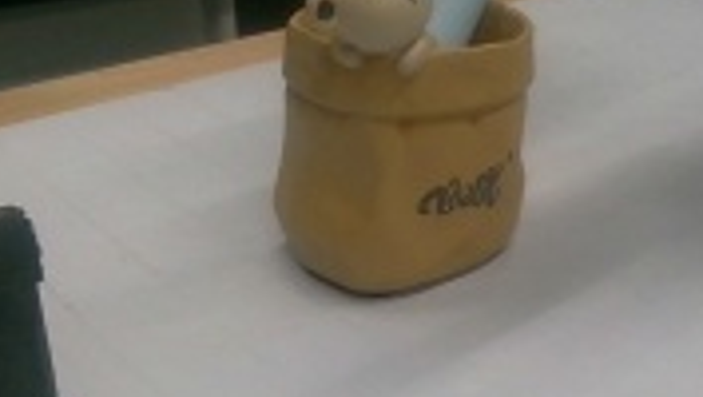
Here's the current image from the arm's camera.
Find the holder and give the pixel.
column 403, row 176

